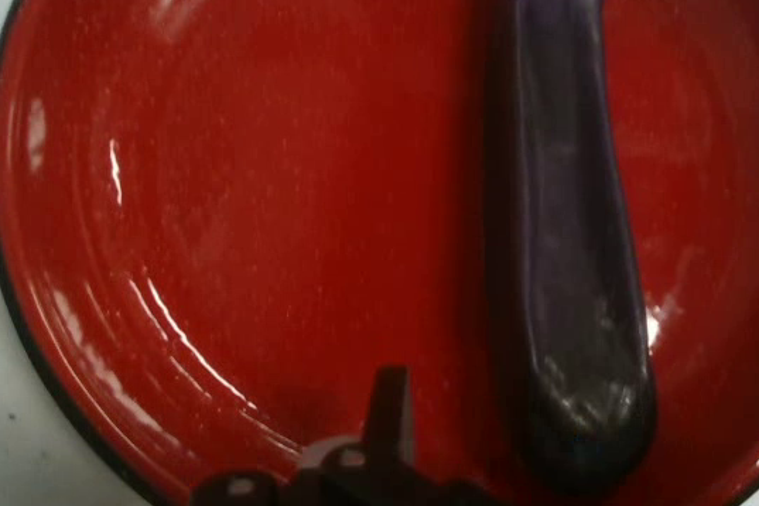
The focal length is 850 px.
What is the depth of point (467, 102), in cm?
26.5
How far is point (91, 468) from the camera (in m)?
0.236
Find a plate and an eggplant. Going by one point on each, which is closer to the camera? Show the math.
Plate: at (270, 183), depth: about 25.4 cm
Eggplant: at (564, 252), depth: about 22.3 cm
Comparison: 22.3 < 25.4
Answer: eggplant
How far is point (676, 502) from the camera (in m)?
0.218
